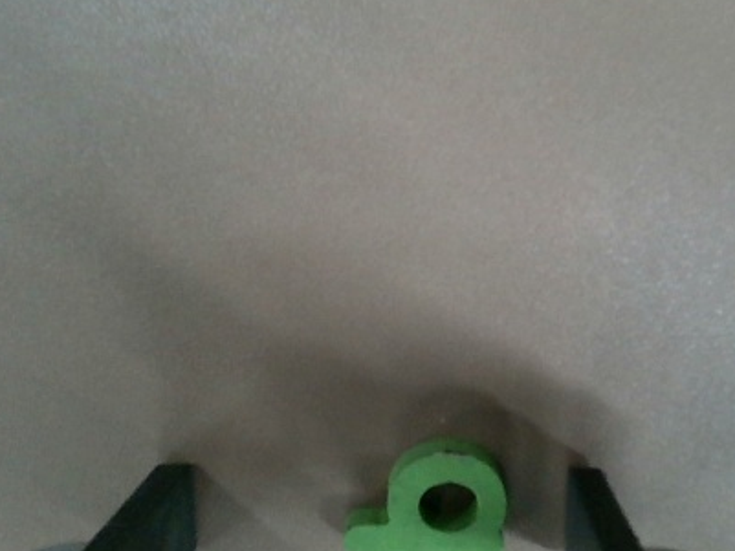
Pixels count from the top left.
| point (464, 381) distance from lens | 14 cm. |
| point (616, 222) depth estimate | 14 cm. |
| distance camera to point (81, 431) | 15 cm. |
